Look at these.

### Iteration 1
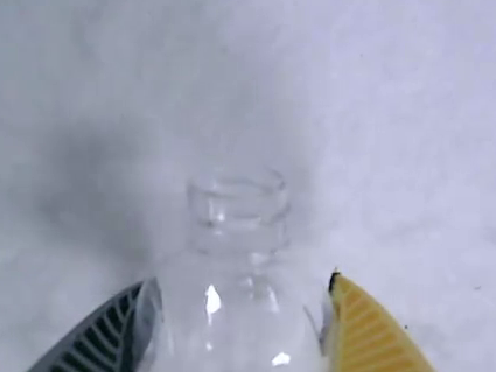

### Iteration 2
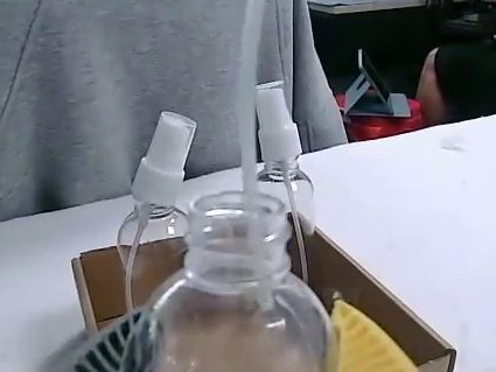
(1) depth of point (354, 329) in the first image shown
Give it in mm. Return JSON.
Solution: {"value_mm": 111}
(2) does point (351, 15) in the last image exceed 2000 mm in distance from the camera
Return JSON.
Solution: {"value": false}

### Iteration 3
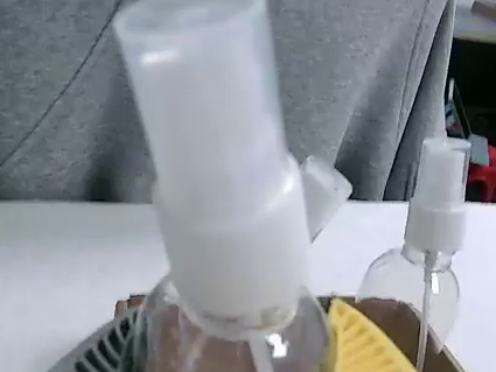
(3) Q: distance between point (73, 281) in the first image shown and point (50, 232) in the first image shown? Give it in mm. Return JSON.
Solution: {"value_mm": 14}

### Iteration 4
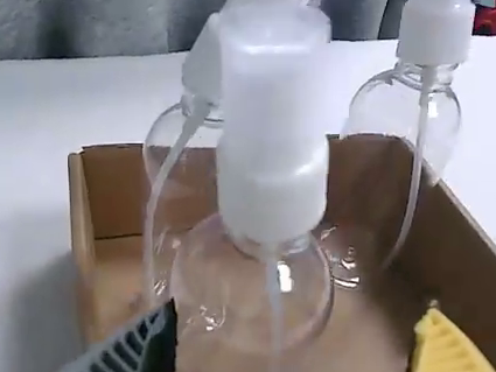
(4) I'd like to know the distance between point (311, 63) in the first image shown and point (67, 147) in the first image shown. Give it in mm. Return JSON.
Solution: {"value_mm": 62}
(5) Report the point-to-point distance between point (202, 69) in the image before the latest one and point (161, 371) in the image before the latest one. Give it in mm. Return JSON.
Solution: {"value_mm": 58}
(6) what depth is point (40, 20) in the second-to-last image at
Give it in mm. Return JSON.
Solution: {"value_mm": 319}
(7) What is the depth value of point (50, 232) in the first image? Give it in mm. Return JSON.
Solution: {"value_mm": 126}
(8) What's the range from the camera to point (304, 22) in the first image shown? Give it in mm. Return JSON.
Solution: {"value_mm": 129}
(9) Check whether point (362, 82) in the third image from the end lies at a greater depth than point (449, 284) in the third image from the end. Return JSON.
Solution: {"value": true}
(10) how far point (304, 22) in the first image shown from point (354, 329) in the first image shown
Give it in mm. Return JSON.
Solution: {"value_mm": 72}
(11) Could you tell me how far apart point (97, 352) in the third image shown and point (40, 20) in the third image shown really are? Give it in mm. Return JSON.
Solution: {"value_mm": 274}
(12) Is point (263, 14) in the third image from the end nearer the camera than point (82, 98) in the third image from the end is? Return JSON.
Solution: {"value": false}
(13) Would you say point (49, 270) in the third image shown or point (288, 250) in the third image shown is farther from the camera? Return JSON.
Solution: {"value": "point (49, 270) in the third image shown"}
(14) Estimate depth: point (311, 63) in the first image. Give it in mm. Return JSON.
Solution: {"value_mm": 131}
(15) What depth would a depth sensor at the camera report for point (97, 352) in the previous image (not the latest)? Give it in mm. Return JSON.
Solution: {"value_mm": 100}
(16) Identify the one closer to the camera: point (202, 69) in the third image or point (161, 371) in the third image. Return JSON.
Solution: {"value": "point (202, 69) in the third image"}
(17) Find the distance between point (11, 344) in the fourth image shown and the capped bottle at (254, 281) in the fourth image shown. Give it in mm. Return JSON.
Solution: {"value_mm": 117}
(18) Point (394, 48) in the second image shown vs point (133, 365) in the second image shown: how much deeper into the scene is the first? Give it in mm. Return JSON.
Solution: {"value_mm": 1632}
